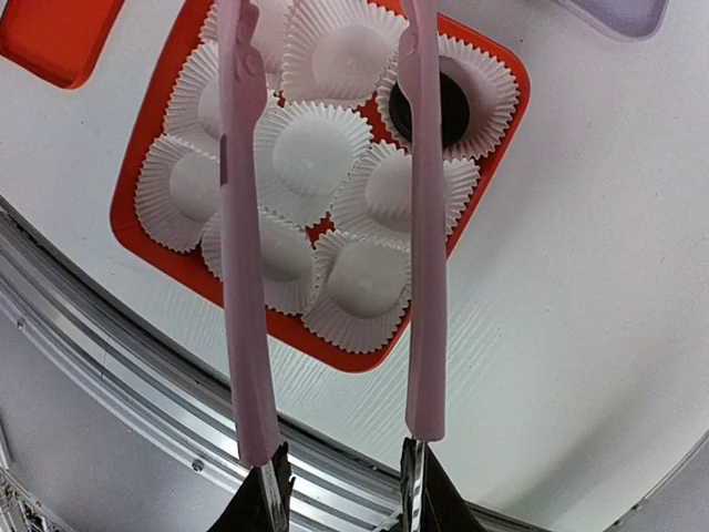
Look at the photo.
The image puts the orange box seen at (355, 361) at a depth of 20.3 centimetres.
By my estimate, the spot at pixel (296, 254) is 21.5 centimetres from the camera.
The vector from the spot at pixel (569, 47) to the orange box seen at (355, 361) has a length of 23.3 centimetres.
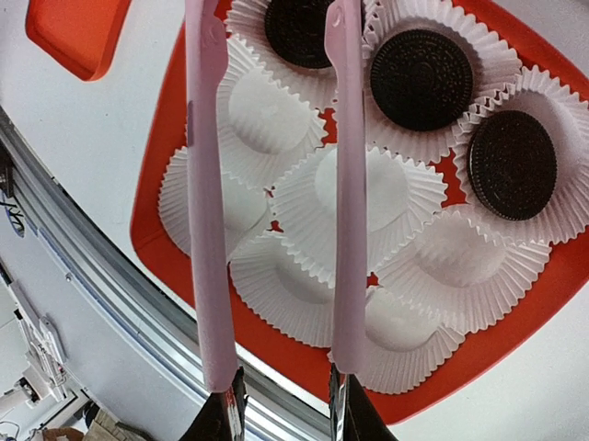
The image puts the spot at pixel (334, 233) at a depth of 14.7 centimetres.
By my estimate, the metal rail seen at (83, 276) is 31.4 centimetres from the camera.
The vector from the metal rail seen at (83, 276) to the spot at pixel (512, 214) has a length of 39.7 centimetres.
